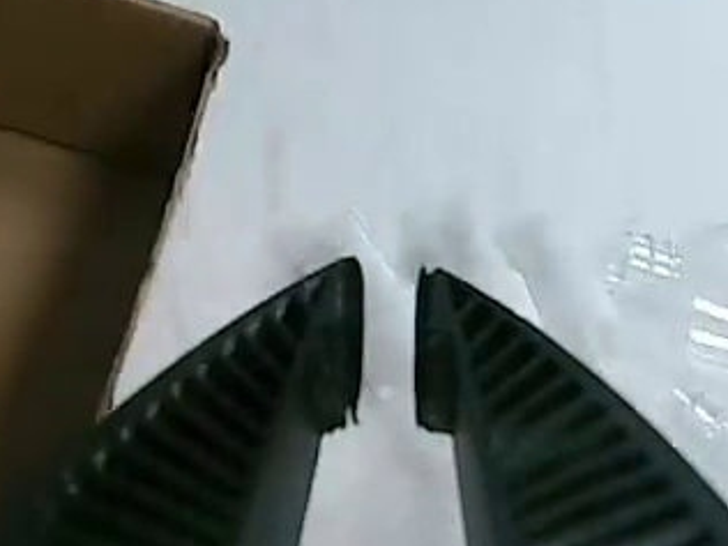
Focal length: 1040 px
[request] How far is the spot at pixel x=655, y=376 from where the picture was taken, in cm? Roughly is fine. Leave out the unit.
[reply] 27
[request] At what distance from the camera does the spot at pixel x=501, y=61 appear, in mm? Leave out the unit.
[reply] 343
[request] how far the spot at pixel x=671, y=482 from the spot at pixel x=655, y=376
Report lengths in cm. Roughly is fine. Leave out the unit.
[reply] 18
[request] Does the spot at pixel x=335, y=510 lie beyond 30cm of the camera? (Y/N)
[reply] N
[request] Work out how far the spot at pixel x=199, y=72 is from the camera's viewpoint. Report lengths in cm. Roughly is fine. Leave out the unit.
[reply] 23
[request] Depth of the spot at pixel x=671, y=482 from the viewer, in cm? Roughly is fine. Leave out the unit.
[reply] 10
